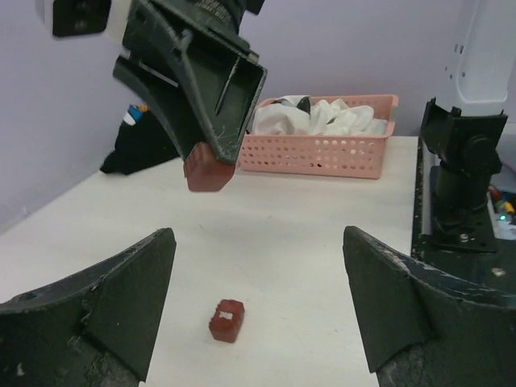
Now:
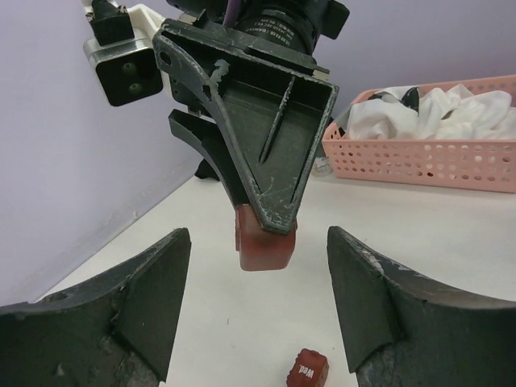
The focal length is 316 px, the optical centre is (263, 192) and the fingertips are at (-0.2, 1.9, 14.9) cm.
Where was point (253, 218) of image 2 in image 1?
[210, 153]
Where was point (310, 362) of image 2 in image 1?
[228, 308]
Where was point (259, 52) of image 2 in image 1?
[213, 31]
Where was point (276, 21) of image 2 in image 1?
[219, 3]
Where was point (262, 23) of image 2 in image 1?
[208, 3]
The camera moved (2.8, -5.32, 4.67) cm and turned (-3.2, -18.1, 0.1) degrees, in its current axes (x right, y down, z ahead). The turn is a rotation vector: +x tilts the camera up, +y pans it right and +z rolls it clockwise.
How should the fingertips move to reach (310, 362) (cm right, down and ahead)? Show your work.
Same point in image 1: (228, 308)
Lens distortion: small
Without the rotation = (228, 308) rotated by (3.2, 18.1, -0.1) degrees = (329, 290)
Shift in y = 290 - 362 = -72 px
Pixels from centre = 290 - 192 = 98 px
Depth = (focal length * move down - pixels from centre * move ahead) / shift = (316 * (-5.32) - 98 * 4.67) / (-72) = (-1681.12 - 457.66) / (-72) = -2138.78 / (-72) = 29.7 cm
Right of the camera = (x - centre x) * depth / focal length = (310 - 263) * 29.7 / 316 = 4.4 cm
Down from the camera = (y - centre y) * depth / focal length = (362 - 192) * 29.7 / 316 = 16.0 cm
From the fingertips = (right, down, depth) - fingertips = (4.4, 16.0, 29.7) - (-0.2, 1.9, 14.9) = (4.6, 14.1, 14.8) cm
Is that point where the fingertips would close? no
